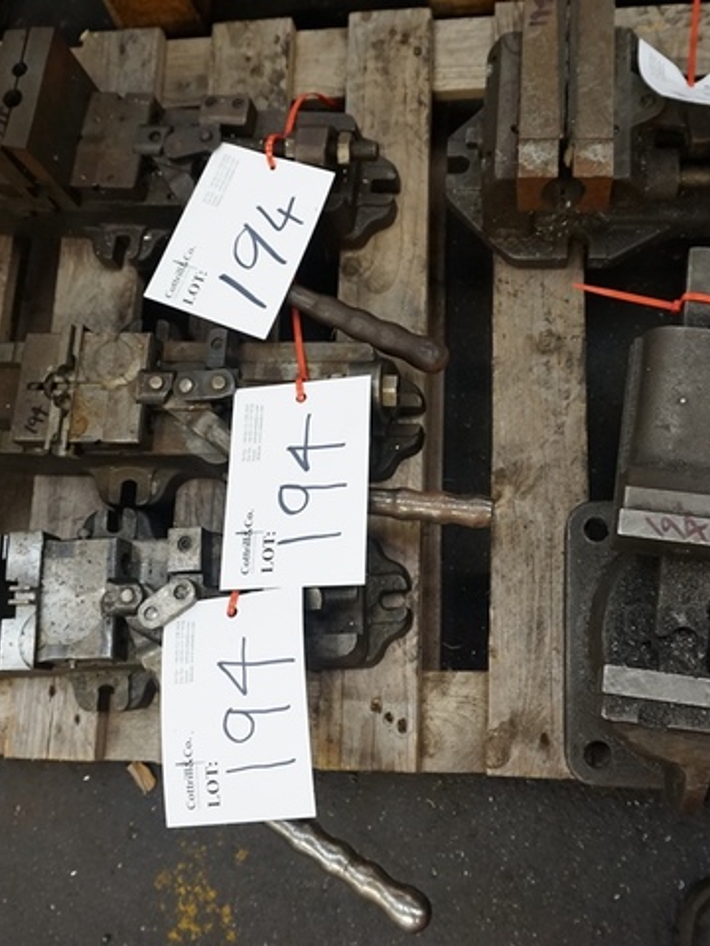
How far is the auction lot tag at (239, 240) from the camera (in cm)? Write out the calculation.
Edge pixels: (276, 157), (206, 321)
Physical span ≈ 11.9 cm
Span in the image = √((276 − 206)² + (321 − 157)²) = 178 px
Focal length ≈ 950 px
Distance from the camera = focal length × physical span ÷ span in the image = 950 × 11.9 ÷ 178 = 63.5 cm
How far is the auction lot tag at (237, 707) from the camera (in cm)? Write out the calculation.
Edge pixels: (225, 598), (240, 824)
Physical span ≈ 13.0 cm
Span in the image = √((240 − 225)² + (824 − 598)²) = 226 px
Distance from the camera = focal length × physical span ÷ span in the image = 950 × 13.0 ÷ 226 = 54.6 cm
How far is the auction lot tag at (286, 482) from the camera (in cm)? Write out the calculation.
Edge pixels: (289, 383), (289, 587)
Physical span ≈ 12.1 cm
Span in the image = 587 − 383 = 204 px
Distance from the camera = focal length × physical span ÷ span in the image = 950 × 12.1 ÷ 204 = 56.3 cm
